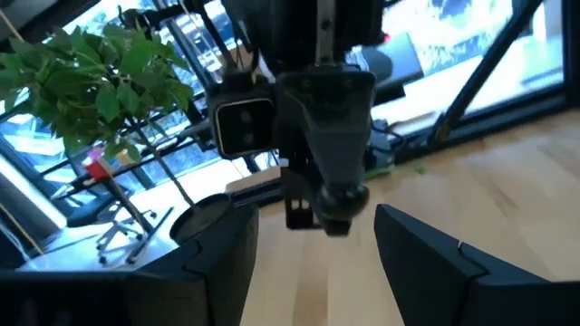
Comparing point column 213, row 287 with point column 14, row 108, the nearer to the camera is point column 213, row 287.
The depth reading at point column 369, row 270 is 38.7 cm.
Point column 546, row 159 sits 40.8 cm from the camera.
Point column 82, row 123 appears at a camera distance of 39.5 cm.
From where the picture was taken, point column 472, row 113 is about 54.1 cm away.
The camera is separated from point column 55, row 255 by 361.8 cm.
